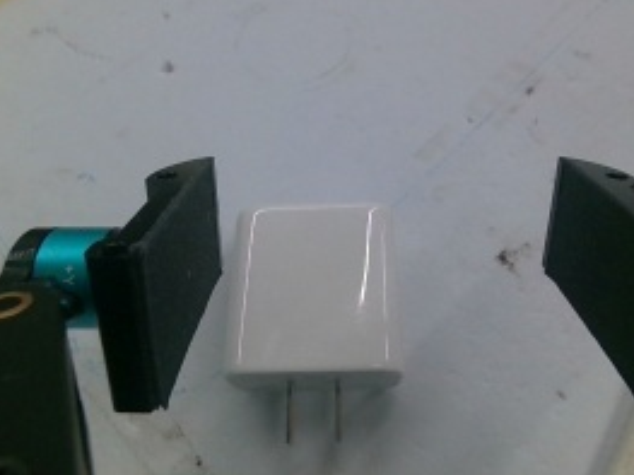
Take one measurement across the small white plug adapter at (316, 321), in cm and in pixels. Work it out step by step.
Real size ≈ 4.3 cm
Opposite edges: (230, 321), (394, 321)
Apparent size = 394 - 230 = 164 px
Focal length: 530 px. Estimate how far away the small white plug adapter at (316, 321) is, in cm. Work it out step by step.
Distance = focal length * real size / apparent size = 530 * 4.3 / 164 = 13.9 cm
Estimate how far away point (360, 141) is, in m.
0.200
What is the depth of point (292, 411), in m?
0.153
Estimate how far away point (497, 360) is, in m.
0.158
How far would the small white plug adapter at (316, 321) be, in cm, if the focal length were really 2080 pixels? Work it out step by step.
Distance = focal length * real size / apparent size = 2080 * 4.3 / 164 = 54.5 cm
